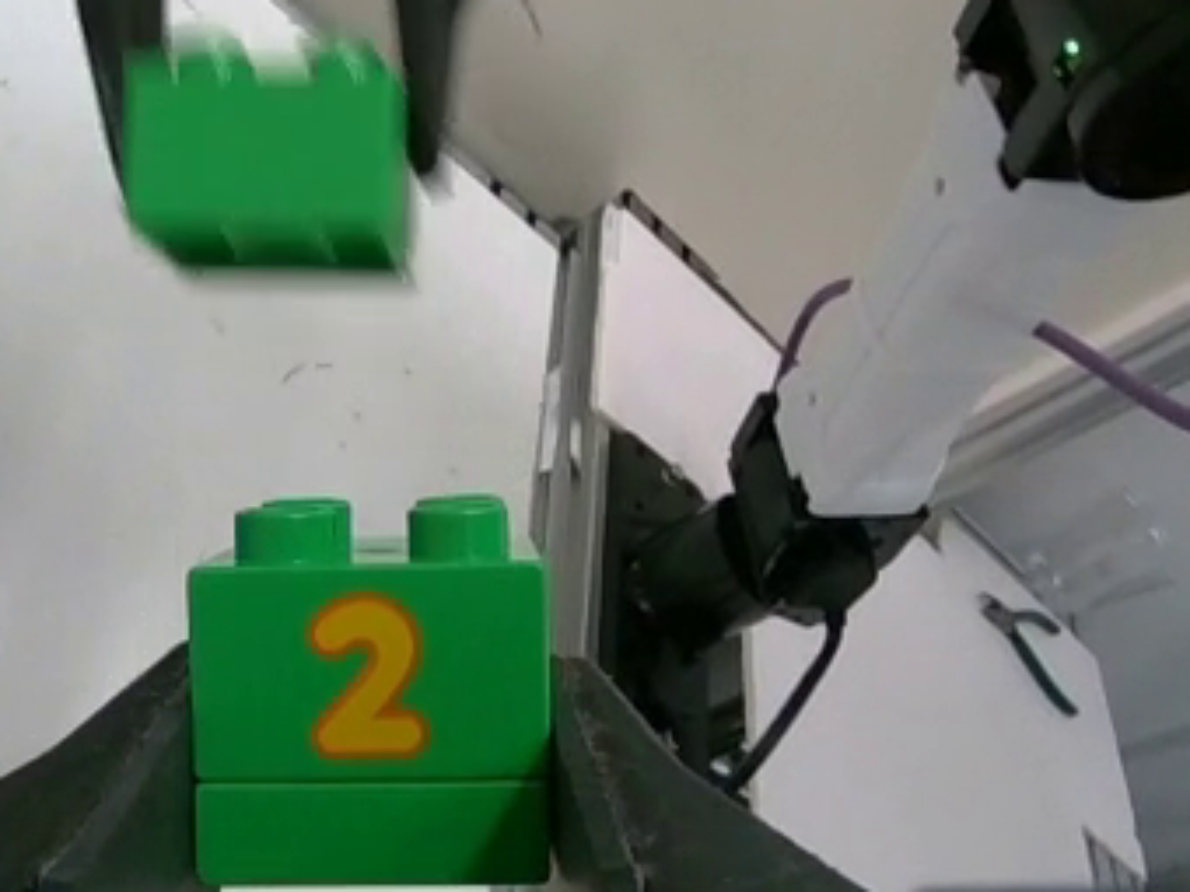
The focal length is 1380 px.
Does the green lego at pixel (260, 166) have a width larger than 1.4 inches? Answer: nope
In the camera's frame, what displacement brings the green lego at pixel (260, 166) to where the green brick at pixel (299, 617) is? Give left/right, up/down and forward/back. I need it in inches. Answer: right 0.3 inches, down 2.0 inches, back 1.5 inches
